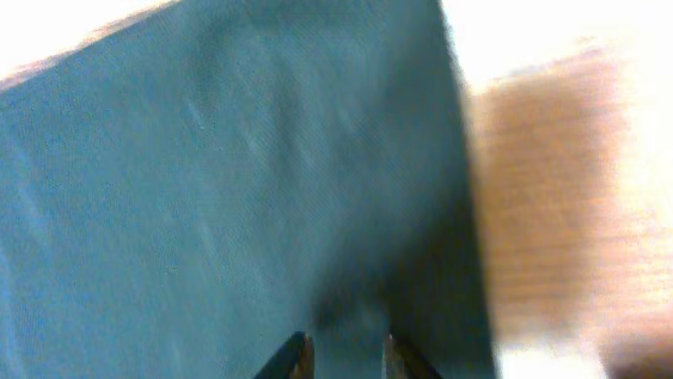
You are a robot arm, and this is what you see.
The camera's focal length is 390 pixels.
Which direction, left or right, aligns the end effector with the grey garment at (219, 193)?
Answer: left
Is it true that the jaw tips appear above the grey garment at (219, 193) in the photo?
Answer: no
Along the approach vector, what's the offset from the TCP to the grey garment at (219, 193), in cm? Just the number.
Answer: 2.8
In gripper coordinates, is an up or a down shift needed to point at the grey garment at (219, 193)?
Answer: up
